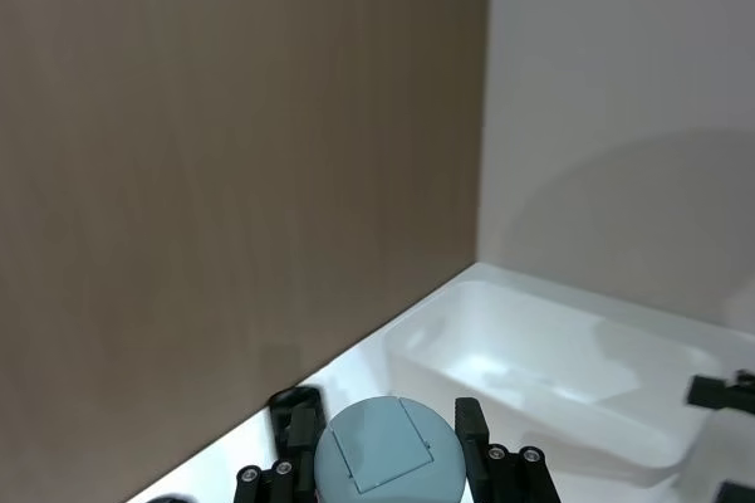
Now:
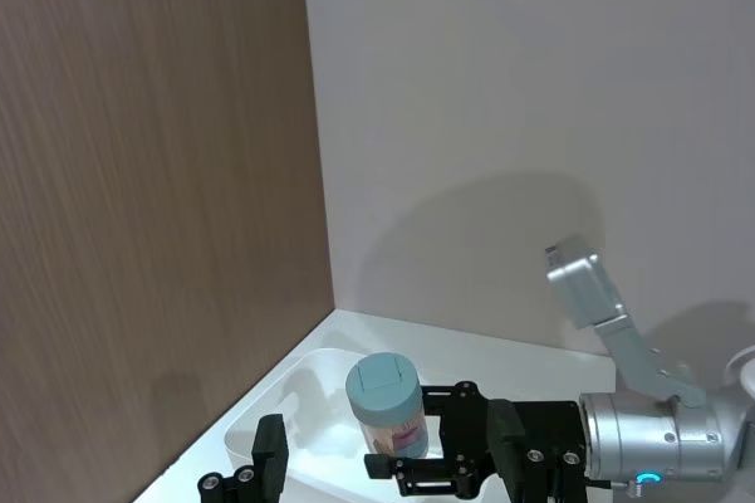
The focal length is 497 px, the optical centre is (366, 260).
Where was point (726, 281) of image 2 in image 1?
out of view
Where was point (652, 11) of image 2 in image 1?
out of view
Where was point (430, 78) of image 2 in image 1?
[614, 23]
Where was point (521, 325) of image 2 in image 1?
[680, 295]
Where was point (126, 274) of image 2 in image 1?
[311, 184]
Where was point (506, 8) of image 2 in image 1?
out of view
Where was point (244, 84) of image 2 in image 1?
[426, 23]
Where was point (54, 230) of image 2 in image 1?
[265, 133]
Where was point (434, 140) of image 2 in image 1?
[608, 90]
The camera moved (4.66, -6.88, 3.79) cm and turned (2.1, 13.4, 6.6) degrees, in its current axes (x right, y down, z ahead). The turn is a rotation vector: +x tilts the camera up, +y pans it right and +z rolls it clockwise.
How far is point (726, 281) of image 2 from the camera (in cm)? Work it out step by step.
Match in image 1: out of view, so can't triangulate
Depth ≈ 66.4 cm
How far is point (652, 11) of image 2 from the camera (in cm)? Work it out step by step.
Match in image 1: out of view, so can't triangulate
Depth ≈ 57.8 cm
